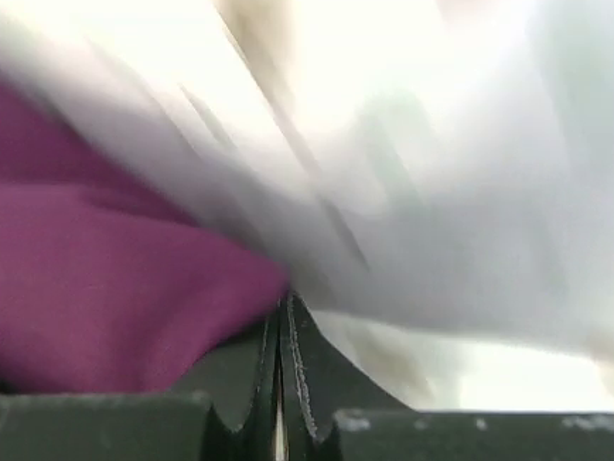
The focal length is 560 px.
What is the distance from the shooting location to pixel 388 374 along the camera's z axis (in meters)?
0.157

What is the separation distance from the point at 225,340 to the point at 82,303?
30 millimetres

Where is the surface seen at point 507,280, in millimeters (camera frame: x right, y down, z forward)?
(38, 10, 108)

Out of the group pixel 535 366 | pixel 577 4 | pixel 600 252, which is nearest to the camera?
pixel 577 4

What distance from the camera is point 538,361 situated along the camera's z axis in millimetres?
122

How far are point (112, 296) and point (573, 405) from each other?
0.105m

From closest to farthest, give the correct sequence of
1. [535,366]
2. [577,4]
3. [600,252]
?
[577,4] < [600,252] < [535,366]

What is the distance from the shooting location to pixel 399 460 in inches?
1.24

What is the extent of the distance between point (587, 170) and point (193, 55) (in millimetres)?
69

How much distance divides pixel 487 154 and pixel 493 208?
0.012 meters

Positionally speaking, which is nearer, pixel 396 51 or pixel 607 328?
pixel 396 51

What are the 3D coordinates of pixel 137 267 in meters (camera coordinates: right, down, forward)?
(-0.035, 0.008, 0.112)

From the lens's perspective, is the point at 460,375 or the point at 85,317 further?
the point at 460,375

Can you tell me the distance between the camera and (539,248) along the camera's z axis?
0.323 feet

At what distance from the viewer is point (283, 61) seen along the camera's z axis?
0.307 ft

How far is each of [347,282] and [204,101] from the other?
5.4cm

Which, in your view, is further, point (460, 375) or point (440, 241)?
point (460, 375)

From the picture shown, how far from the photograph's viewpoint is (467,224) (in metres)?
0.102

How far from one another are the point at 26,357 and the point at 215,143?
0.191ft

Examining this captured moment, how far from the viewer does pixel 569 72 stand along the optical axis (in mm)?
74

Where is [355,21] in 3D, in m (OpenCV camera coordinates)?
(0.007, -0.031, 0.082)

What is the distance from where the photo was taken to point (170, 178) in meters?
0.134

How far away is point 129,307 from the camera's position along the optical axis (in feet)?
0.360
